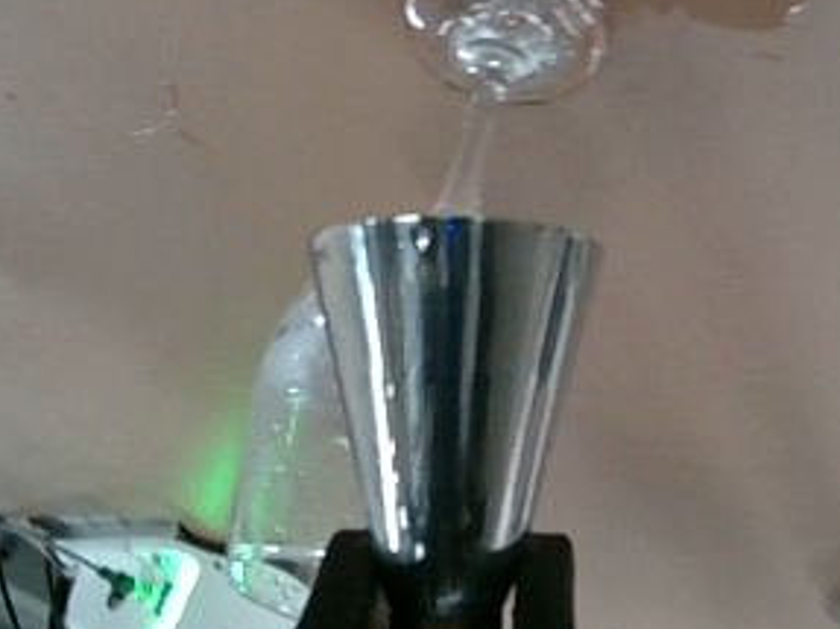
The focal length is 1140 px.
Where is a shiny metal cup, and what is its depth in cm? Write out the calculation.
Location: (455, 311)
Endpoints: (455, 217), (455, 615)
Apparent size = 615 - 217 = 398 px
Actual size ≈ 4.8 cm
Depth = focal length * actual size / apparent size = 1140 * 4.8 / 398 = 13.7 cm
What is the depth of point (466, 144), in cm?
43.8
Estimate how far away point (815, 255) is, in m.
0.457
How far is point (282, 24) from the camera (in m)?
0.402
